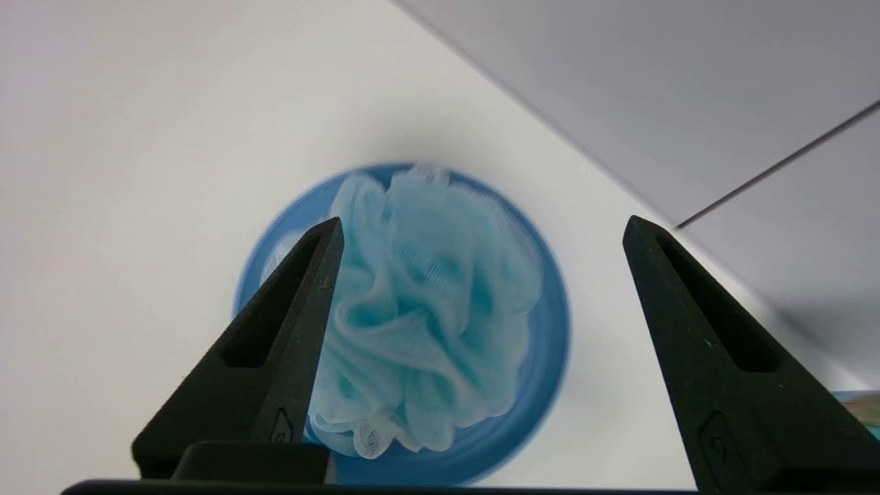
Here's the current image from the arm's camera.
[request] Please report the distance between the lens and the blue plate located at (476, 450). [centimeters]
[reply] 26.2 cm
